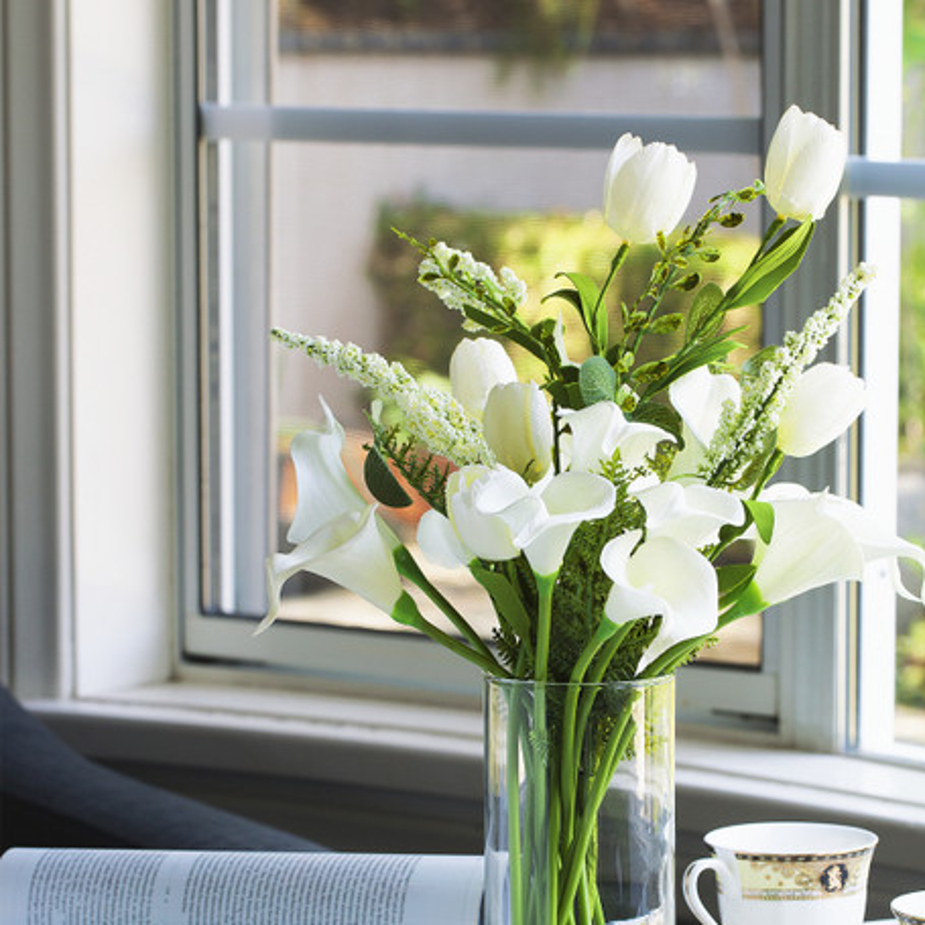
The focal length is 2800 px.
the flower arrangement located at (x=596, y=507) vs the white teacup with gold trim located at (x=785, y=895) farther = the white teacup with gold trim
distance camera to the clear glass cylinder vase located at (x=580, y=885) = 57.1in
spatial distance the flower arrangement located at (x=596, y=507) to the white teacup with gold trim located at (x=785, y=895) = 12.6in
